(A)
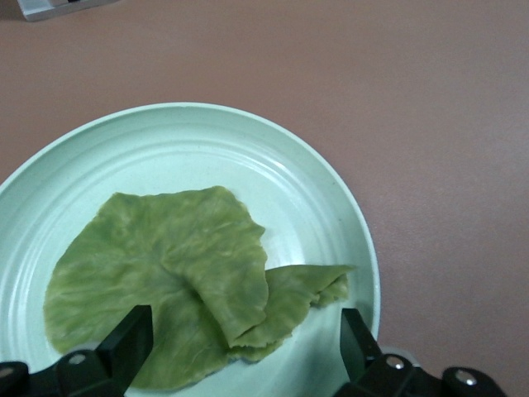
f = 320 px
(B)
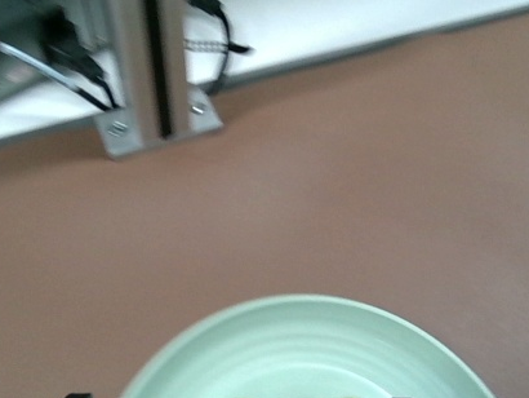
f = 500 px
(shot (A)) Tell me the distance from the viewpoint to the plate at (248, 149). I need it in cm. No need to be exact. 20
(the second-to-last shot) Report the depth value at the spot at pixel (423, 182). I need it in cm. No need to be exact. 21
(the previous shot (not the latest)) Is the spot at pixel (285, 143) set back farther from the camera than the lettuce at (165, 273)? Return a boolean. true
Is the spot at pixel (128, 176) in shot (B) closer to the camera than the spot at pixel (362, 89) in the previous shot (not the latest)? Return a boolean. false
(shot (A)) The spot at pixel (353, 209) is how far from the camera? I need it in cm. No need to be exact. 17
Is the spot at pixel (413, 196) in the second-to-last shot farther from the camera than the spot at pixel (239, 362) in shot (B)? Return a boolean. false
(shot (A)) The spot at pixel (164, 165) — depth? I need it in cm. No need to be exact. 20
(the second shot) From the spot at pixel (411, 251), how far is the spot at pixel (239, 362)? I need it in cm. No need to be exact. 13
